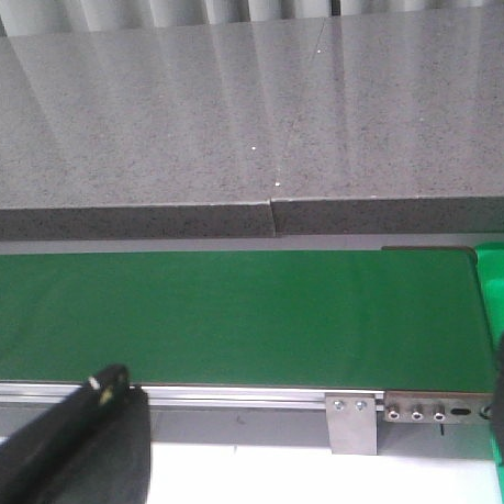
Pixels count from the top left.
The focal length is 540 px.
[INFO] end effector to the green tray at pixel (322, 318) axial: 27.0 cm
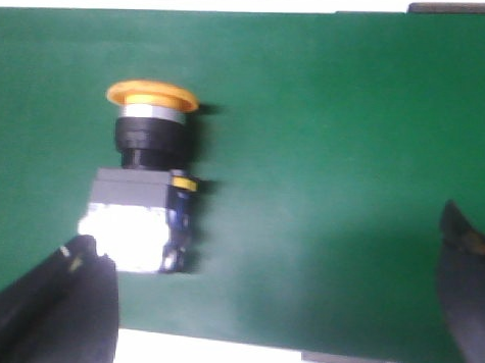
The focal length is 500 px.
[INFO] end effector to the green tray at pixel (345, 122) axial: 11.2 cm
